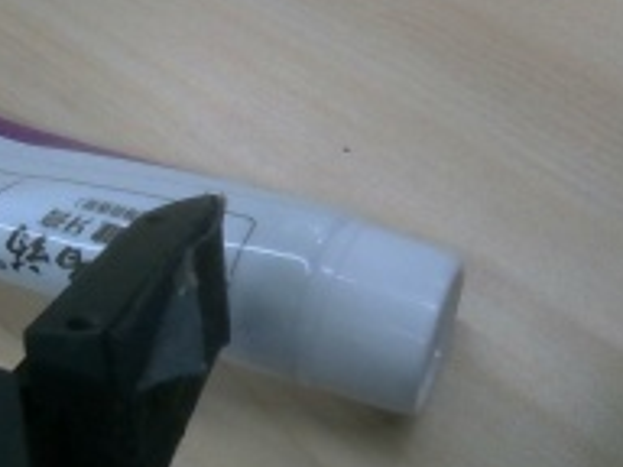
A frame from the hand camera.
- range delta the spot at [507, 241] minus the cap at pixel [390, 316]: 2.9 cm
- the spot at [498, 293] depth (from camera): 13.3 cm
- camera depth of the spot at [588, 287]: 13.0 cm
